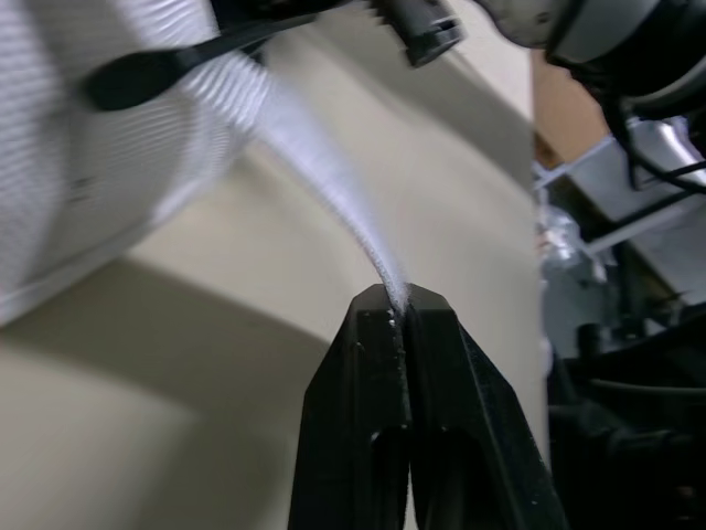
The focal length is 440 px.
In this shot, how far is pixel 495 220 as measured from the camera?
21.4 cm

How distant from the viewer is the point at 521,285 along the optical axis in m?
0.20

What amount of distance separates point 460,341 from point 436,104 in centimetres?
18.7

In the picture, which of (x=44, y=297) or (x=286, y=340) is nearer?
(x=44, y=297)

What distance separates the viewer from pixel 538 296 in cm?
20.5

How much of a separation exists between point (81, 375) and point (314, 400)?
0.05 m

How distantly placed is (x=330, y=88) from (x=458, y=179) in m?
0.07

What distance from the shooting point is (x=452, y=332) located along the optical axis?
7.2 centimetres

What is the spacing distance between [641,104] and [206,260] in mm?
221

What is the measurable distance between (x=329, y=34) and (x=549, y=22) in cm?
9.5

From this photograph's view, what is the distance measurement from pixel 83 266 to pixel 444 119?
0.19 meters

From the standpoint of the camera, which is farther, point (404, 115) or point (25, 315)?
point (404, 115)

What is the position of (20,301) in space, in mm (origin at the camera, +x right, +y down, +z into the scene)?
(-63, 7, 81)

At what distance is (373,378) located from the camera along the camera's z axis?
64 mm

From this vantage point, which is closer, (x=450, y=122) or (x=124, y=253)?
(x=124, y=253)

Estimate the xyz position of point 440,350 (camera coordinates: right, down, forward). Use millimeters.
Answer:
(13, 13, 68)

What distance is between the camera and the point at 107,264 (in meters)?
0.09

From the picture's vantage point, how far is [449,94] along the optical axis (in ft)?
0.79

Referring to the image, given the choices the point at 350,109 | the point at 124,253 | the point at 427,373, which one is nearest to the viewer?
the point at 427,373

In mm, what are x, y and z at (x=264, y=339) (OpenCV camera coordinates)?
(-24, 19, 114)

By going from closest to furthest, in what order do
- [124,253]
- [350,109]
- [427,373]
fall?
[427,373] → [124,253] → [350,109]

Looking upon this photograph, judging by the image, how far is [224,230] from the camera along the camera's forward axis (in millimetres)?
119

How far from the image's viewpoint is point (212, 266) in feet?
0.37
